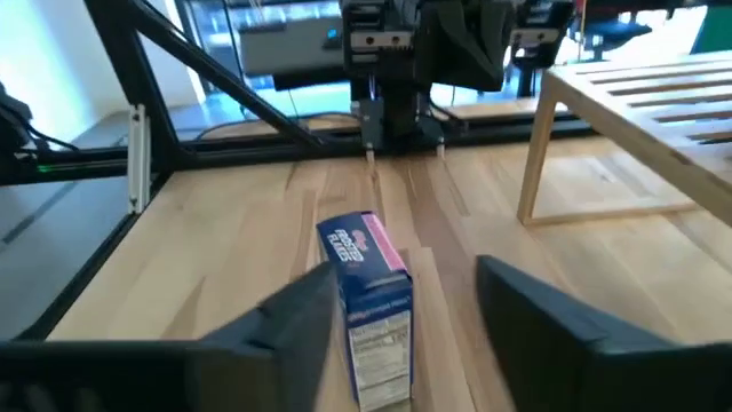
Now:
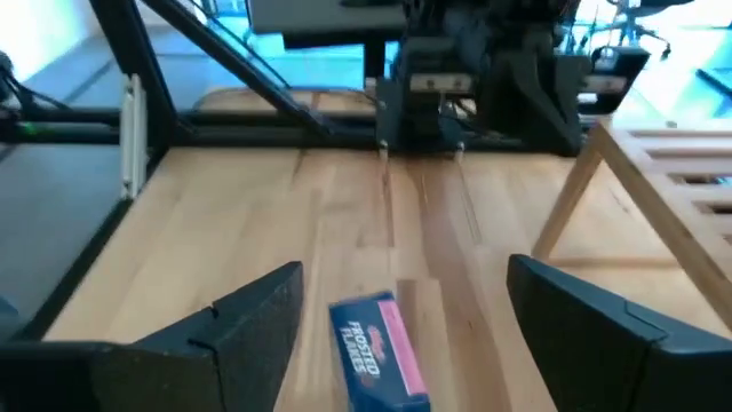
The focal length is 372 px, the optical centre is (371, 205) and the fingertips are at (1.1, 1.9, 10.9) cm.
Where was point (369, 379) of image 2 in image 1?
[355, 263]
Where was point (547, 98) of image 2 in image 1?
[474, 43]
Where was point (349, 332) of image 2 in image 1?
[335, 237]
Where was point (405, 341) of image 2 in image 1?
[385, 237]
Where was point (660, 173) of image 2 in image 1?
[601, 91]
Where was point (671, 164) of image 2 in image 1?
[610, 85]
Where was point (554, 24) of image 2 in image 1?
out of view
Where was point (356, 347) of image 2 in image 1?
[342, 245]
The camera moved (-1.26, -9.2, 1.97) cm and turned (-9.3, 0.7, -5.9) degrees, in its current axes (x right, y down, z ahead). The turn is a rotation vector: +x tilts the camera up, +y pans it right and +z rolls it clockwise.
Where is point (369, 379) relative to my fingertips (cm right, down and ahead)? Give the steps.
Match in image 1: (355, 263)
Lens distortion: small
With the camera's turn undone = (355, 263) rotated by (9.3, -0.7, 5.9) degrees = (348, 200)
Shift in y = 200 - 379 = -179 px
Pixels from centre = 200 - 205 = -5 px
Depth = (focal length × move down - pixels from centre × move ahead) / shift = (372 × (-9.2) - (-5) × 1.97) / (-179) = (-3422.4 - (-9.85)) / (-179) = -3412.55 / (-179) = 19.1 cm
Right of the camera = (x - centre x) × depth / focal length = (369 - 371) × 19.1 / 372 = -0.1 cm
Down from the camera = (y - centre y) × depth / focal length = (379 - 205) × 19.1 / 372 = 8.9 cm
Offset = (right, down, depth) - fingertips = (-0.1, 8.9, 19.1) - (1.1, 1.9, 10.9) = (-1.2, 7.0, 8.2) cm
Between the fingers? no
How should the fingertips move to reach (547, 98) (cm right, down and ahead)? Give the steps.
Match in image 1: (474, 43)
Lens distortion: small
With the camera's turn undone = (474, 43) rotated by (9.3, -0.7, 5.9) degrees = (499, -21)
Shift in y = -21 - 98 = -119 px
Pixels from centre = -21 - 205 = -226 px
Depth = (focal length × move down - pixels from centre × move ahead) / shift = (372 × (-9.2) - (-226) × 1.97) / (-119) = (-3422.4 - (-445.22)) / (-119) = -2977.18 / (-119) = 25.0 cm
Right of the camera = (x - centre x) × depth / focal length = (547 - 371) × 25.0 / 372 = 11.8 cm
Down from the camera = (y - centre y) × depth / focal length = (98 - 205) × 25.0 / 372 = -7.2 cm
Offset = (right, down, depth) - fingertips = (11.8, -7.2, 25.0) - (1.1, 1.9, 10.9) = (10.7, -9.1, 14.1) cm
Between the fingers? no
